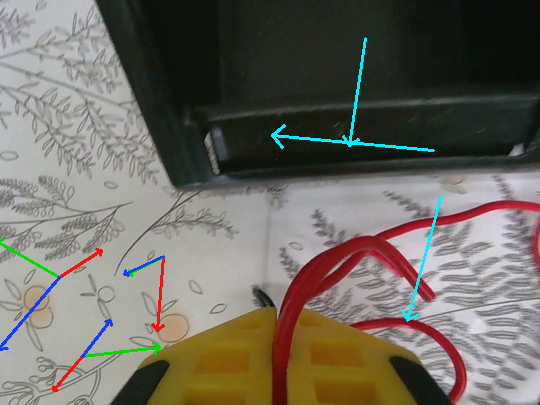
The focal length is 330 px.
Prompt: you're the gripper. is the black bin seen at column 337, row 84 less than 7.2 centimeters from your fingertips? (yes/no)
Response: no

